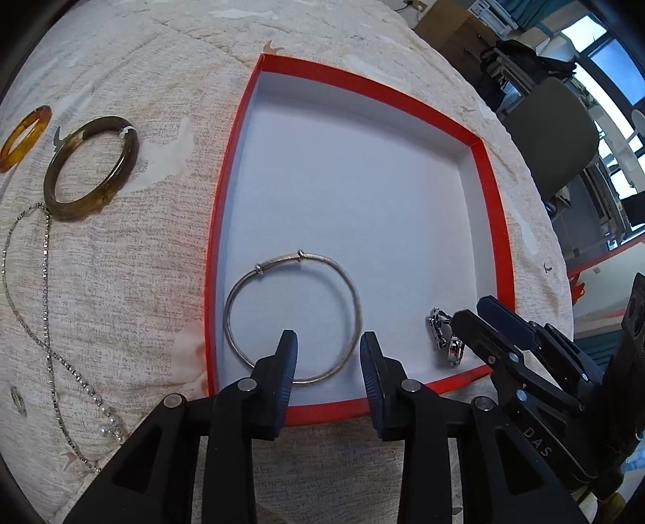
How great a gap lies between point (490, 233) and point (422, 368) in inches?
5.13

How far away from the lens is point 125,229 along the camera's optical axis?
0.094 metres

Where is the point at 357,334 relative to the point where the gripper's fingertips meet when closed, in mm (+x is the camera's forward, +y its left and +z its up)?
(4, -17, 2)

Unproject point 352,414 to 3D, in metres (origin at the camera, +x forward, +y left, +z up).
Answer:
(0.098, -0.011, -0.062)

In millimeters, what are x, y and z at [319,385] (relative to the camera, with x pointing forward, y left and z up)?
(122, 5, -59)

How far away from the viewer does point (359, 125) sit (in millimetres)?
179

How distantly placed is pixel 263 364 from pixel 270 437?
0.031 meters

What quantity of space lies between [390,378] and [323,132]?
0.166 meters

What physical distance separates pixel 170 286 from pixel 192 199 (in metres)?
0.047

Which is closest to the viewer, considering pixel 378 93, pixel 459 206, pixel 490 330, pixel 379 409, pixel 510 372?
pixel 379 409

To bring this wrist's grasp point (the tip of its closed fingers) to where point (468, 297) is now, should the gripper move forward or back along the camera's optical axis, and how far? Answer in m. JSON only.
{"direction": "forward", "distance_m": 0.052}

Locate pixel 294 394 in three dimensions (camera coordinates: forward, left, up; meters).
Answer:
(0.116, 0.017, -0.061)

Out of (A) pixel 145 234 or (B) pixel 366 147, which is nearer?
(A) pixel 145 234

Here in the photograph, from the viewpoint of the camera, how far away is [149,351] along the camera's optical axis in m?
0.085

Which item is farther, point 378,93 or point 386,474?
point 378,93

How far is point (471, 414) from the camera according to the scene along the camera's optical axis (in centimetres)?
6.2

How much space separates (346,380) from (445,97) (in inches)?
17.49

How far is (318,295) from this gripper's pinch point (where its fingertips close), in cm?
2.4

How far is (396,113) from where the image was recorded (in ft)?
0.563

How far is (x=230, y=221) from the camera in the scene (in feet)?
0.399

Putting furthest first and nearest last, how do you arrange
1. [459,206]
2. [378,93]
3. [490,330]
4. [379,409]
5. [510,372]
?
1. [459,206]
2. [378,93]
3. [490,330]
4. [510,372]
5. [379,409]

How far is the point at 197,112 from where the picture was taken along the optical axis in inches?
4.89

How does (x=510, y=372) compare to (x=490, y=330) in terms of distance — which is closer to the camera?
(x=510, y=372)

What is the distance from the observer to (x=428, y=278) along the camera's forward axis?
0.168m

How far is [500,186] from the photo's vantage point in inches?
10.38

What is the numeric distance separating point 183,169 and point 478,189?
0.776 ft

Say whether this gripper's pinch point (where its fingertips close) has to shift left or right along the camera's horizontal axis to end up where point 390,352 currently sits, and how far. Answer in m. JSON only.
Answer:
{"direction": "right", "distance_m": 0.038}
